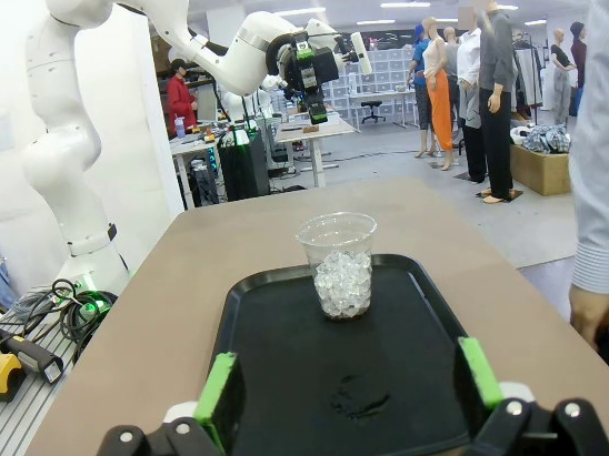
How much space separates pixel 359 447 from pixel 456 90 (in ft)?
13.92

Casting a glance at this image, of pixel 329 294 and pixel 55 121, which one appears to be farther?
pixel 55 121

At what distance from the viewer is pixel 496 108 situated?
9.109ft

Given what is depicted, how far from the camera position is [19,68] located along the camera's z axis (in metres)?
1.61

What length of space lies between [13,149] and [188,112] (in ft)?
8.50

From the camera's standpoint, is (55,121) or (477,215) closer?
(55,121)

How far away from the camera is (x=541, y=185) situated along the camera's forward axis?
10.114 ft

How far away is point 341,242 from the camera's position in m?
0.44

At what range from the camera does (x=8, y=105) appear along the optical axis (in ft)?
5.51

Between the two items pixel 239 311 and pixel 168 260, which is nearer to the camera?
pixel 239 311

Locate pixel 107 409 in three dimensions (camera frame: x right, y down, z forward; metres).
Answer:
(-0.202, 0.186, 0.352)

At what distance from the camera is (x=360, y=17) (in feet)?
17.14

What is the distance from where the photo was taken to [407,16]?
5.24m

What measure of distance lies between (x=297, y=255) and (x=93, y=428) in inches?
15.50

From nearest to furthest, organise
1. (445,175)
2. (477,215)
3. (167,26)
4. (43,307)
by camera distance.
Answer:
(167,26) < (43,307) < (477,215) < (445,175)

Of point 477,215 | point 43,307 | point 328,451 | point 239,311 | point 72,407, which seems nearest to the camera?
point 328,451

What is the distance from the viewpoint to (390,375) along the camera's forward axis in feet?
1.14

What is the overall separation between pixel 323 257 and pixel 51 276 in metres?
2.24

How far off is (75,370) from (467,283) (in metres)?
0.49

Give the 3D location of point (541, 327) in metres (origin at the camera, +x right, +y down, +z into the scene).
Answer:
(0.240, 0.102, 0.355)

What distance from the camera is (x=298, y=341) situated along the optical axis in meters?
0.42

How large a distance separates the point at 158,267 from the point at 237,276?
0.18m

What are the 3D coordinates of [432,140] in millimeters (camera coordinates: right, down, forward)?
(1517, -1041, 4564)
